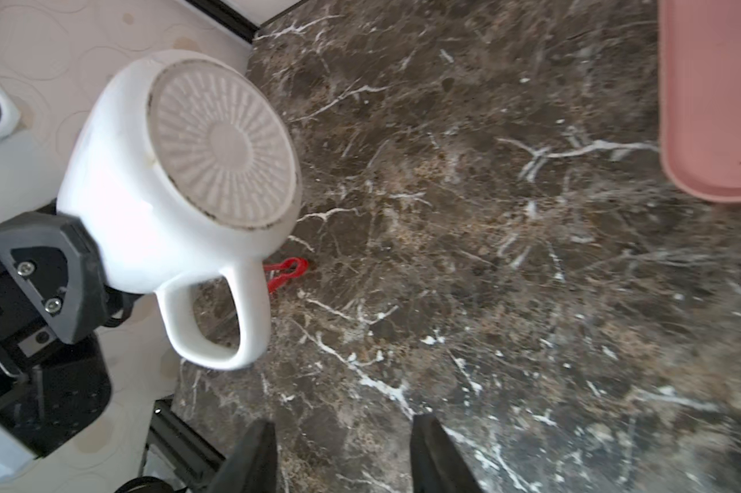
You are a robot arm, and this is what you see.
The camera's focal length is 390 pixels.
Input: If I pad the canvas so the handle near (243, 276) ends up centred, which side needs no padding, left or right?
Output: right
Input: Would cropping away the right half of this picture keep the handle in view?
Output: yes
